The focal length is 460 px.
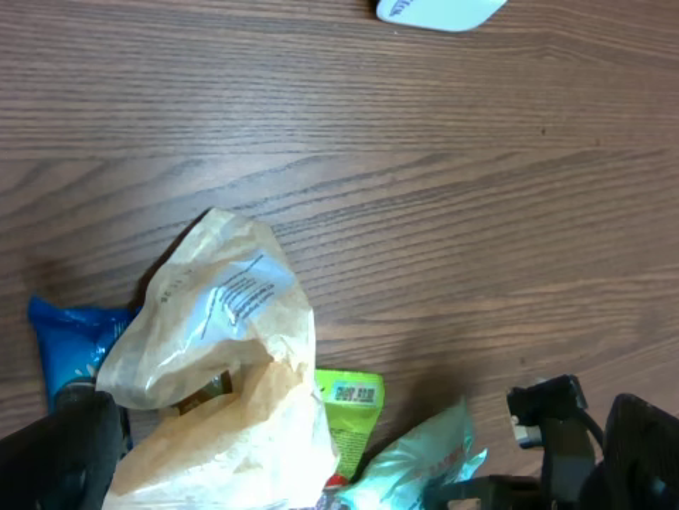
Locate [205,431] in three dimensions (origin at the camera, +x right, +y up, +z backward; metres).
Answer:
(-0.064, -0.084, -0.221)

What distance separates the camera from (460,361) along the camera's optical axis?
379mm

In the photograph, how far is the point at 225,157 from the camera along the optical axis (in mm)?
302

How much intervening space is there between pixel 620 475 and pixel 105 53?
0.314 m

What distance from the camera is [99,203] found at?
0.279m

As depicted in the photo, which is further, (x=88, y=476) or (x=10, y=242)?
(x=10, y=242)

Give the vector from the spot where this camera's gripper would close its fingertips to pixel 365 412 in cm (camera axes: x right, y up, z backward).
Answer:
(1.7, -8.2, -24.1)

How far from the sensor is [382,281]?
0.349 m

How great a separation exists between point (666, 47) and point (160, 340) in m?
0.528

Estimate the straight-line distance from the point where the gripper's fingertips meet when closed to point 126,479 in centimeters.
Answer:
16.0

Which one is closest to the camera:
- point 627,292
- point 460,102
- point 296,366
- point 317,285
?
point 296,366

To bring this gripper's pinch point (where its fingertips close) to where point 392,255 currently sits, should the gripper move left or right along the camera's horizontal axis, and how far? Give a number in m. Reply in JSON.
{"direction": "right", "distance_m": 0.038}

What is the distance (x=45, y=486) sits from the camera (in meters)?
0.074

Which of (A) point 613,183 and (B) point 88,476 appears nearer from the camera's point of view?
(B) point 88,476

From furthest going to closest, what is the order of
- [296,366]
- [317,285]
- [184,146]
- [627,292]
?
[627,292] > [317,285] > [184,146] > [296,366]

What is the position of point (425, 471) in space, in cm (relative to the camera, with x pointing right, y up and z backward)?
(6.4, -16.1, -33.9)

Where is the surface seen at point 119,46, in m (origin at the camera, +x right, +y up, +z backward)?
(-0.131, 0.124, -0.277)

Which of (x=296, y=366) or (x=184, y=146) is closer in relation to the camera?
(x=296, y=366)

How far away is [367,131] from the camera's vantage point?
0.336m

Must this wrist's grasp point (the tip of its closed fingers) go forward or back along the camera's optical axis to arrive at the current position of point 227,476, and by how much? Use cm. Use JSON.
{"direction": "forward", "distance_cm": 12.3}

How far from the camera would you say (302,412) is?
0.248 metres

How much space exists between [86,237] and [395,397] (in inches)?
9.60

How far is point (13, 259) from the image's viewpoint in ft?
0.871

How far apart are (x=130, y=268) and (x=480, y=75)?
298 mm

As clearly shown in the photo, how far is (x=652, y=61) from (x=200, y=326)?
1.589ft

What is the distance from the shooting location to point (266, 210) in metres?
0.314
